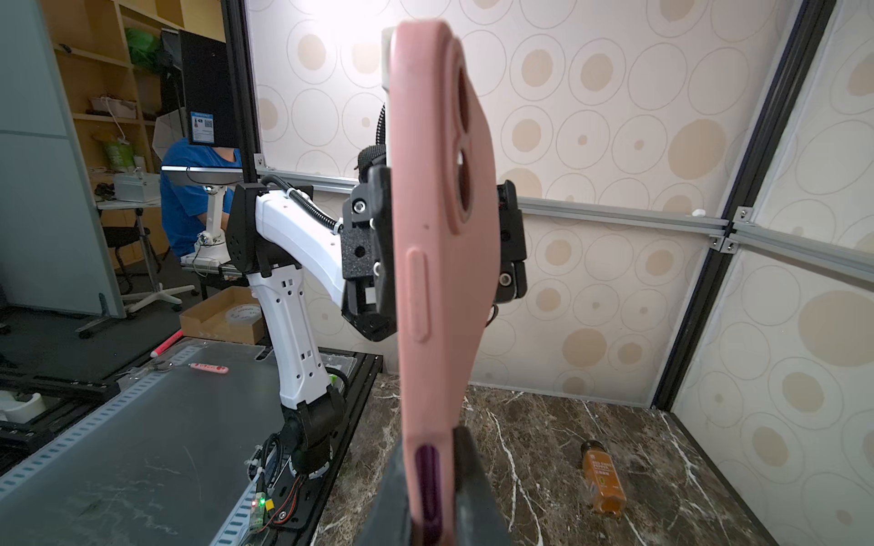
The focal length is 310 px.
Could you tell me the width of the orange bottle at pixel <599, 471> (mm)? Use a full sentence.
Width-wise, the orange bottle at pixel <599, 471> comes in at 55 millimeters.
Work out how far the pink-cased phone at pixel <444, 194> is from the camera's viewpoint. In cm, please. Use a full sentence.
The camera sees the pink-cased phone at pixel <444, 194> at a depth of 5.9 centimeters.
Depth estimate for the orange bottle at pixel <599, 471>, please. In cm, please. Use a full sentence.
In camera coordinates, the orange bottle at pixel <599, 471> has a depth of 52.4 centimeters.
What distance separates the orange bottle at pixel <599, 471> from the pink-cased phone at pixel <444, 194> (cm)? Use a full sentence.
The orange bottle at pixel <599, 471> and the pink-cased phone at pixel <444, 194> sit about 63.8 centimeters from each other.
